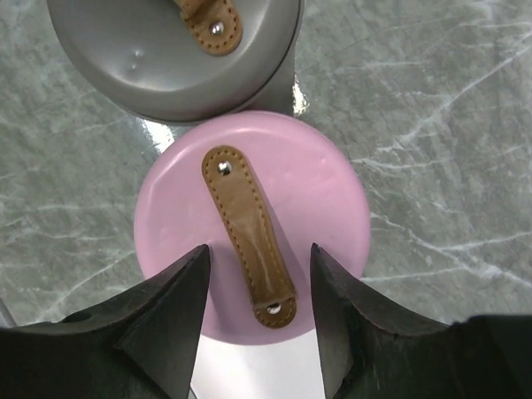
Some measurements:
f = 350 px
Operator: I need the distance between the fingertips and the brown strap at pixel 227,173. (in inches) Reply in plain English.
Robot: The brown strap at pixel 227,173 lies roughly 1.4 inches from the fingertips.
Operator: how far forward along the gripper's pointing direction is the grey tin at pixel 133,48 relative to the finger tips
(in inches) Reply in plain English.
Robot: In the gripper's forward direction, the gap from the tips to the grey tin at pixel 133,48 measures 2.2 inches.
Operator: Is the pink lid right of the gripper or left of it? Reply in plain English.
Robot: From the hand's current position, the pink lid is to the right.
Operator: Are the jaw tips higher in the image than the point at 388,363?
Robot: Yes.
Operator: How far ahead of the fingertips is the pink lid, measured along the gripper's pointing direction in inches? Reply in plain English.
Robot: Only counting the approach direction, the pink lid is forward of the fingertip plane by 0.8 inches.
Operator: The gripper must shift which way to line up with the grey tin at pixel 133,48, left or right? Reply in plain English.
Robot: Aligning the TCP with the grey tin at pixel 133,48 requires a shift to the left.
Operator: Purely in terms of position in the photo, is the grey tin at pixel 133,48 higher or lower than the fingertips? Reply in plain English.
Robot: In the photo, the grey tin at pixel 133,48 appears higher than the fingertips.
